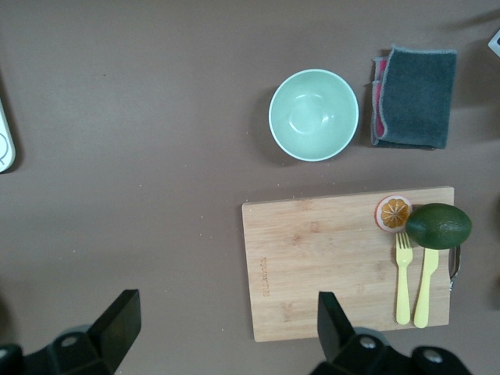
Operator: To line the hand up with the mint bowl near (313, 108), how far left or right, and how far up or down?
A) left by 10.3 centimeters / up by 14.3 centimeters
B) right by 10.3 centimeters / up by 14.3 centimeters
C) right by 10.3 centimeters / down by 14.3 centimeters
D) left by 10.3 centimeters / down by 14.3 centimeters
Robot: B) right by 10.3 centimeters / up by 14.3 centimeters
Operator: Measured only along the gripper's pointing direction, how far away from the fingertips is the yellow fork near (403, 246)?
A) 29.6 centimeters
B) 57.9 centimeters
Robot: A) 29.6 centimeters
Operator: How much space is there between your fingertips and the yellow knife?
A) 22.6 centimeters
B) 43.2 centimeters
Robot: B) 43.2 centimeters
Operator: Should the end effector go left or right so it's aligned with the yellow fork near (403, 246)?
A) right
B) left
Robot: A) right
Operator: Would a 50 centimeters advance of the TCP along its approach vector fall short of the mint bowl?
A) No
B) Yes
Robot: A) No
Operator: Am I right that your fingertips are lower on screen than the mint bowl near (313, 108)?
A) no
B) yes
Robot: B) yes
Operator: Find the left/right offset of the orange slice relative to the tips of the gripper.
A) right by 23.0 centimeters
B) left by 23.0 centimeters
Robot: A) right by 23.0 centimeters
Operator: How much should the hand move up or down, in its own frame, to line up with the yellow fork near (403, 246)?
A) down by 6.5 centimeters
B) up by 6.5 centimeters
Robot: A) down by 6.5 centimeters
